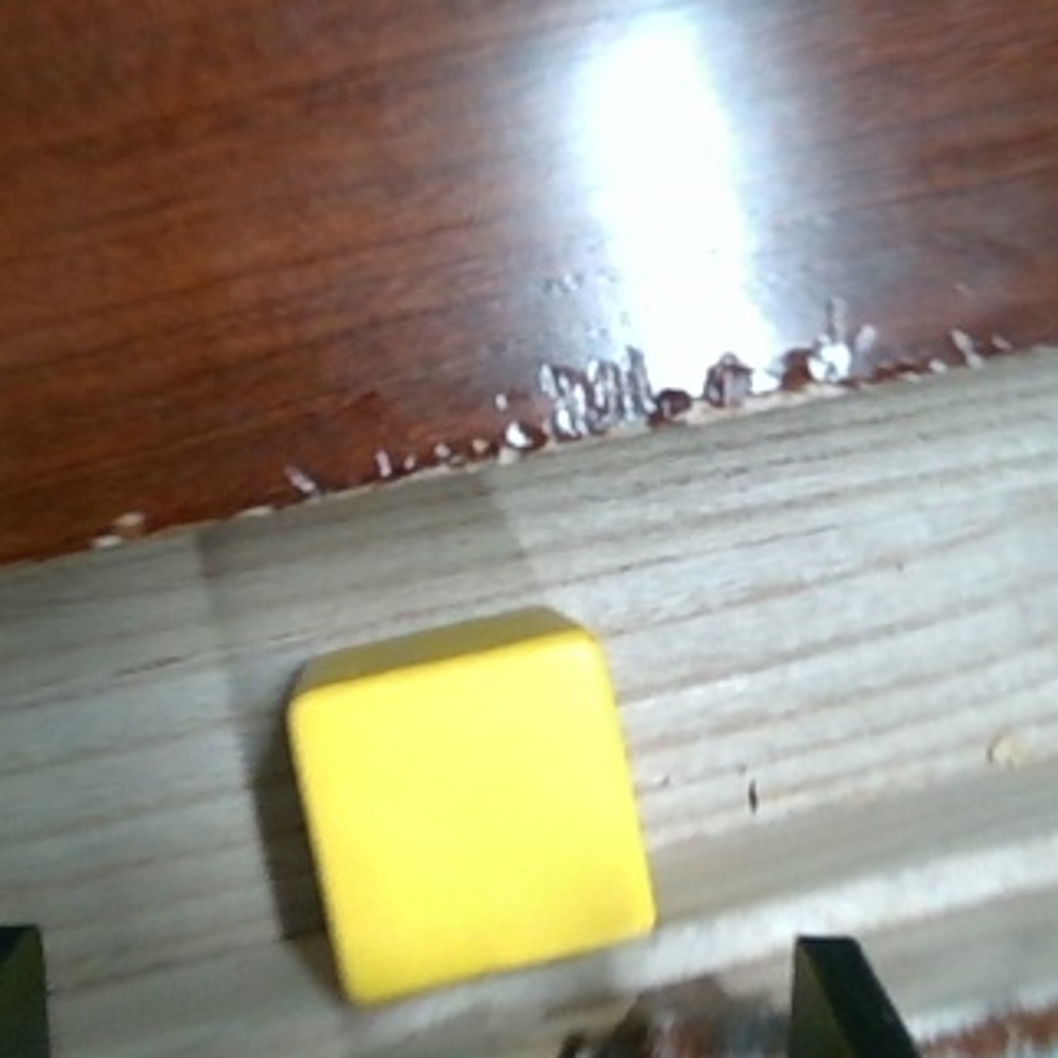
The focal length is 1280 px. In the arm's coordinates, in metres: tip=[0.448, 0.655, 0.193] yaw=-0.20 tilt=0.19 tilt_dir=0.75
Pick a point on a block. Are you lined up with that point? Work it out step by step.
Block: pixel (461, 806)
Where the gripper would land: (420, 906)
Error right in the picture: about 0.007 m
Error up in the picture: about 0.015 m
Picture right, in the arm's axes = (cos(yaw), sin(yaw)) = (cos(-0.20), sin(-0.20)) = (0.980, -0.199)
Picture up, in the arm's axes = (-sin(yaw), cos(yaw)) = (0.199, 0.980)
Move = error right * picture right + error up * picture up = 0.007 * (0.980, -0.199) + 0.015 * (0.199, 0.980) = (0.010, 0.013) m
Goal = tip + move = (0.448, 0.655) + (0.010, 0.013) = (0.458, 0.668) m
Length of the move = sqrt(0.010^2 + 0.013^2) = 0.016 m
Lined up (within 0.02 m)? 0.016 < 0.02, so yes
